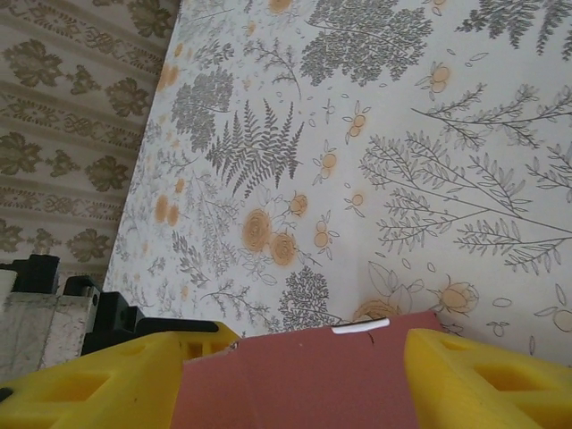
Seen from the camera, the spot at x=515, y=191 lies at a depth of 17.7 cm.
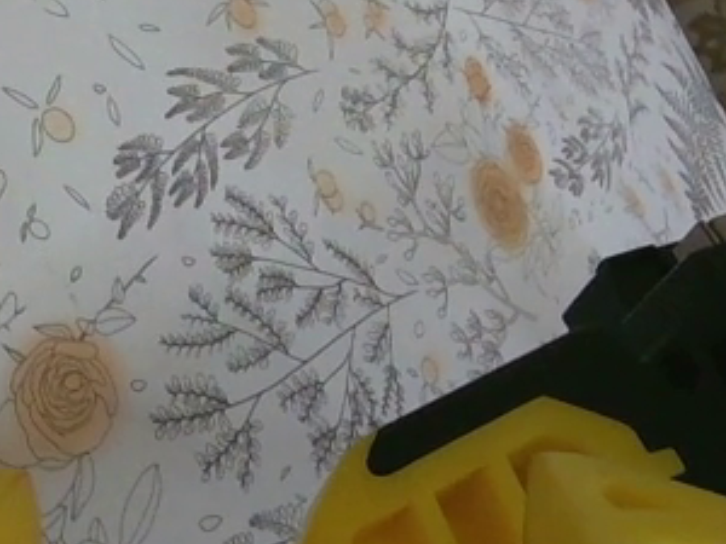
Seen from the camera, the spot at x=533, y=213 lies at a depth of 40.4 cm.
